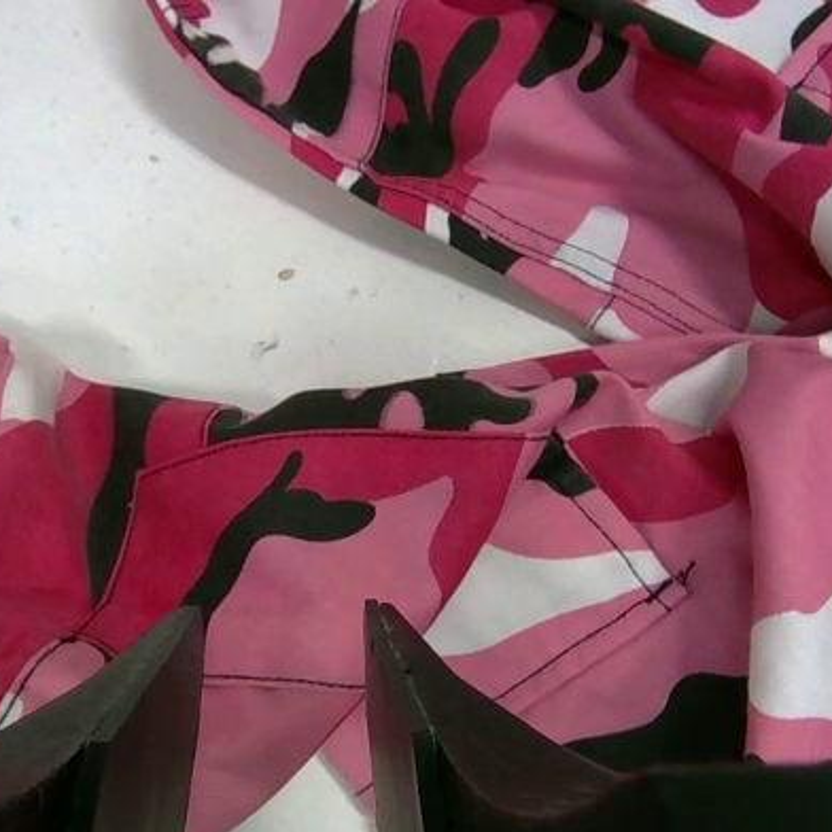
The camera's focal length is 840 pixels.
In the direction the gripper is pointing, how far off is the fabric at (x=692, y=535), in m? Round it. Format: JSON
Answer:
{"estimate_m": 0.06}
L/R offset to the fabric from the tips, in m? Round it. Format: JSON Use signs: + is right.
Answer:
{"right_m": 0.11}
